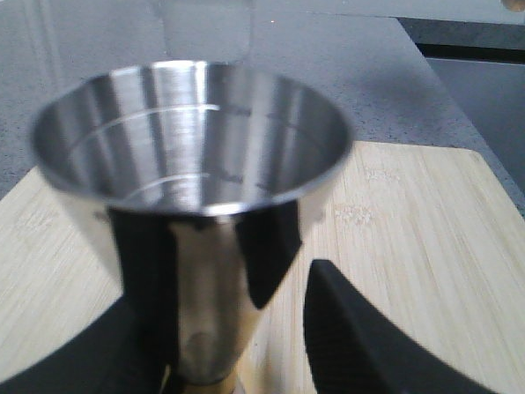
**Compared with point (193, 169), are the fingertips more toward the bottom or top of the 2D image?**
bottom

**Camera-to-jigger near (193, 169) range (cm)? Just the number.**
9.5

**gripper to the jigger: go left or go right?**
left

